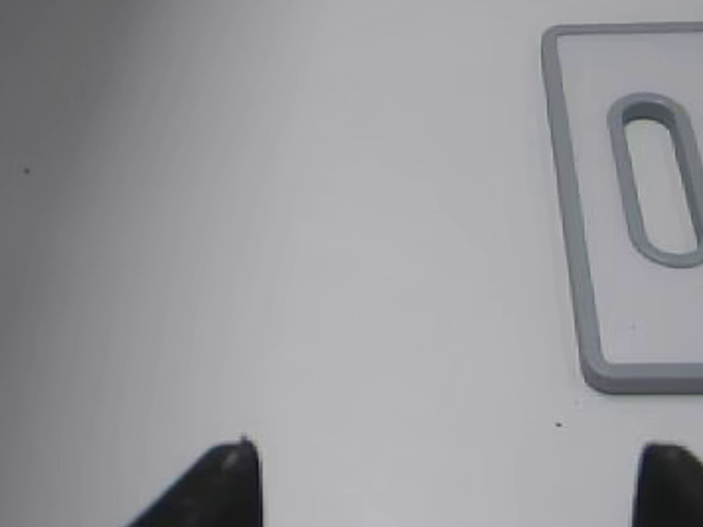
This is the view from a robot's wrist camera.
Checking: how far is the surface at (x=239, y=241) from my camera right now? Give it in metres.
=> 0.445
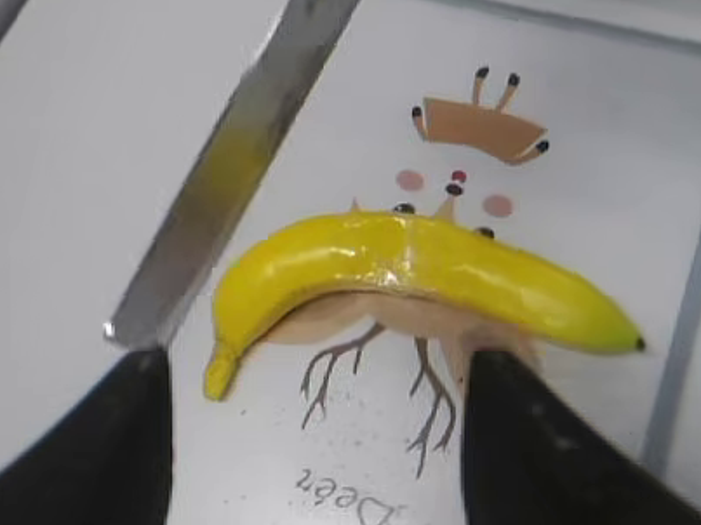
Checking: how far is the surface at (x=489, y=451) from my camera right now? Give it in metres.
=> 0.109
